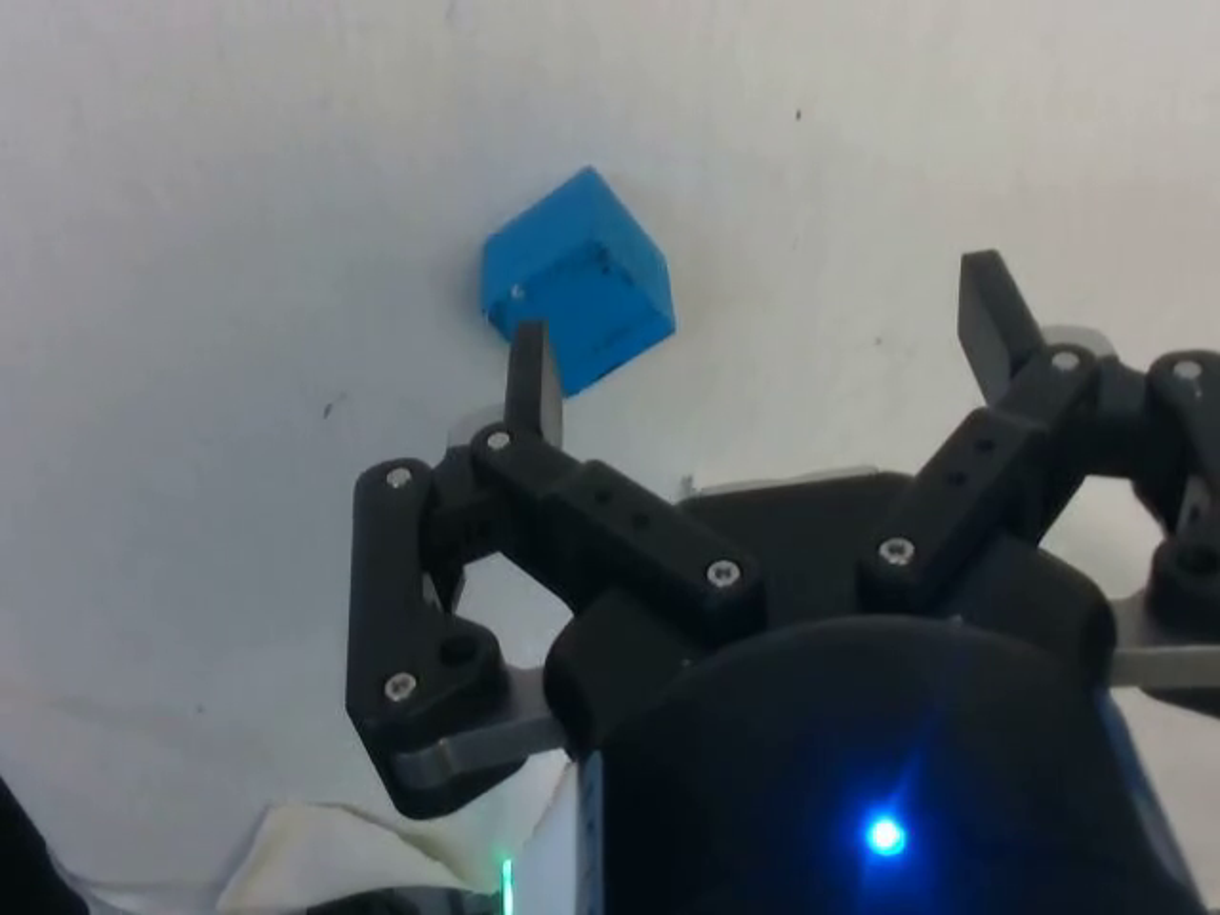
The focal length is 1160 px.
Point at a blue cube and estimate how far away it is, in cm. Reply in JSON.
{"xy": [574, 281], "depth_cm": 39.0}
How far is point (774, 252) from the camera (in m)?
0.445
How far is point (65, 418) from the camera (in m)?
0.479
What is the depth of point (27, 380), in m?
0.467
